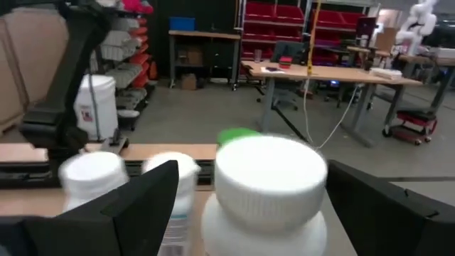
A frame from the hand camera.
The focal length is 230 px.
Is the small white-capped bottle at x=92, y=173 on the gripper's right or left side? left
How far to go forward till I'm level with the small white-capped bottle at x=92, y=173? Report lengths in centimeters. approx. 4.9 centimeters
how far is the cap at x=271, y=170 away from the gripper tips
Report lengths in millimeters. approx. 23 millimeters
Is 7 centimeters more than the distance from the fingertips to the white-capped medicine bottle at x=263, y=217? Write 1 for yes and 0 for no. 1
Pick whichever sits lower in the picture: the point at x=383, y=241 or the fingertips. the point at x=383, y=241
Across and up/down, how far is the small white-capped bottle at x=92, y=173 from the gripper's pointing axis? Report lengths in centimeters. left by 11.0 centimeters / down by 3.3 centimeters
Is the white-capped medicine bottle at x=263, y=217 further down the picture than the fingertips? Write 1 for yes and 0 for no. 1
